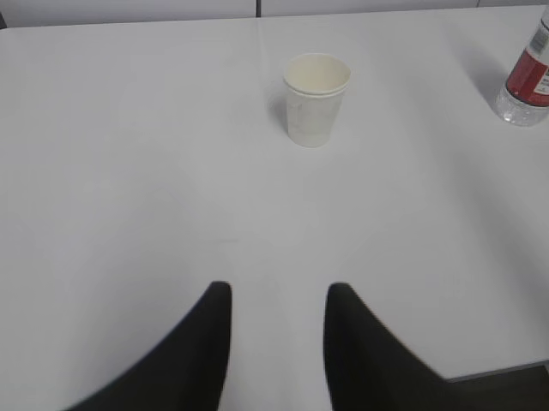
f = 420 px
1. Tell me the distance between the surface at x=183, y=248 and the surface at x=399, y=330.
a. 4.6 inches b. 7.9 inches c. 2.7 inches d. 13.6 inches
b.
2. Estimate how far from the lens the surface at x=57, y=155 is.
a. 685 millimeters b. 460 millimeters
b.
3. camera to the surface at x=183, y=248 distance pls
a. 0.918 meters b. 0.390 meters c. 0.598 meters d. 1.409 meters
b.
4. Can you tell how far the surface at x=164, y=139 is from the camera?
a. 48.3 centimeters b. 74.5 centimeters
a.
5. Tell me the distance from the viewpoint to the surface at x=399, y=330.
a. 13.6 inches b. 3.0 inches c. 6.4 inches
a.
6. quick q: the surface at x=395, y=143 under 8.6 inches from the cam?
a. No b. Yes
a.
